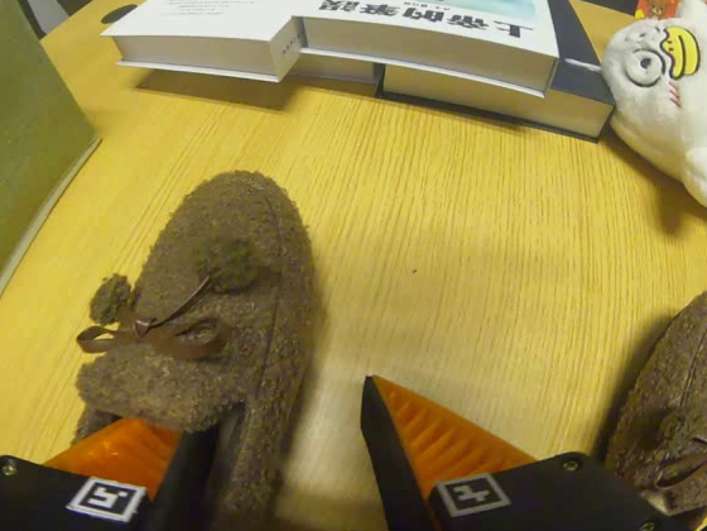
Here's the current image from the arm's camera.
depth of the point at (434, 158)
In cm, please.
Roughly 25.0cm.
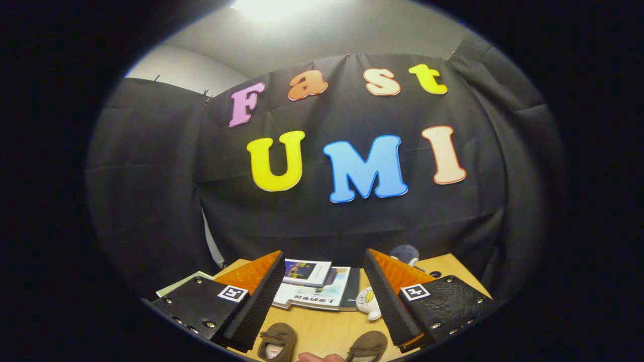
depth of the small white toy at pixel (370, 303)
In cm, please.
Roughly 33.3cm.
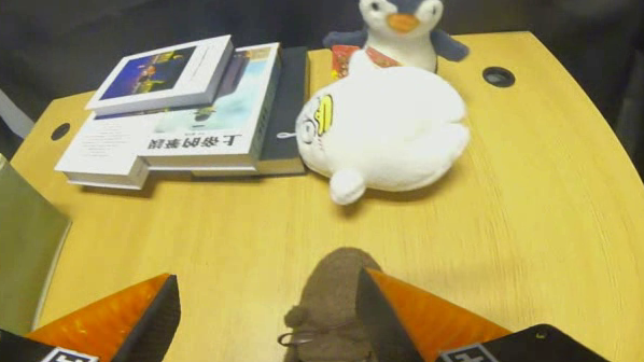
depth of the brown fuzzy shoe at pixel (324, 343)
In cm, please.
Roughly 25.8cm.
